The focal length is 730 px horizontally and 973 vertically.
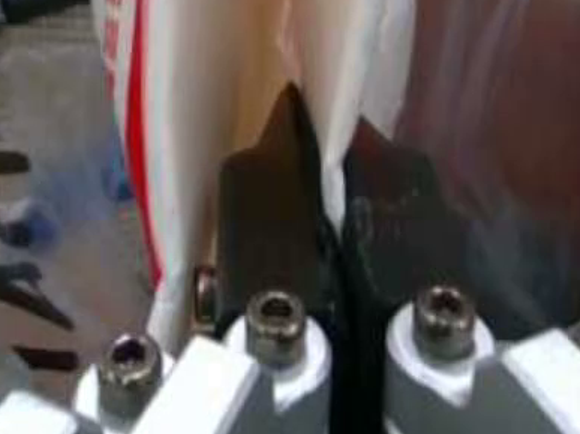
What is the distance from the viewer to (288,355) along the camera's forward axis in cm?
9.1

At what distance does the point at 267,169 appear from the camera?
0.117 m

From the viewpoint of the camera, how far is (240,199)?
0.112 m

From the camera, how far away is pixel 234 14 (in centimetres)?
12.3

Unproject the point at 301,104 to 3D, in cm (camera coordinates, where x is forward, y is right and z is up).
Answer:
(12.7, 0.2, 1.5)

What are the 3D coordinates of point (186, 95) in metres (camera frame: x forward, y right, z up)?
(0.120, -0.017, 0.015)

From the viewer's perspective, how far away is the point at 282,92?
5.14 inches

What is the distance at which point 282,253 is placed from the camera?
104 millimetres

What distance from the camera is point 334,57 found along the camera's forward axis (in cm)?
11.4

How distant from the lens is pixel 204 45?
120 millimetres

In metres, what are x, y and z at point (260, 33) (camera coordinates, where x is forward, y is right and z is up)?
(0.129, -0.006, 0.025)

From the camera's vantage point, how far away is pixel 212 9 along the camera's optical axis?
0.390 ft
